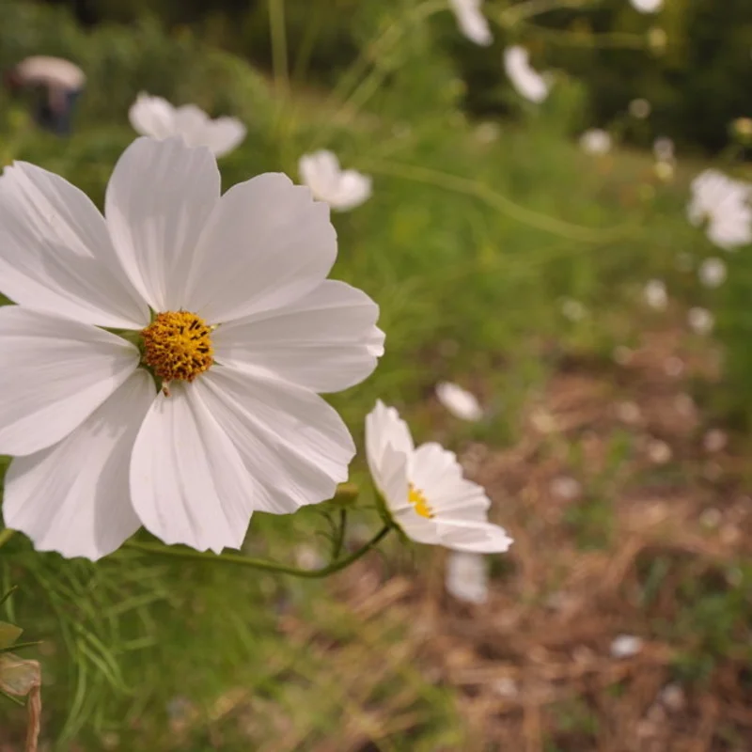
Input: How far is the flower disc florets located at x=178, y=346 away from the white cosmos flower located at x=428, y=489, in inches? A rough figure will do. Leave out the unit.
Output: 3
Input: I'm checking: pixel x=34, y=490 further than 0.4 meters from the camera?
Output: No
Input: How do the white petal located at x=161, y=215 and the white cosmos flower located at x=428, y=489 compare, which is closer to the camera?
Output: white petal
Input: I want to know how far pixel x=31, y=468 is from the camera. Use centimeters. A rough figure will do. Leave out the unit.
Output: 22
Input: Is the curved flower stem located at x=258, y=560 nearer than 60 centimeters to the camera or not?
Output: Yes
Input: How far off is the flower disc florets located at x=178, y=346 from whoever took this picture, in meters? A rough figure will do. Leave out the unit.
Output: 0.25
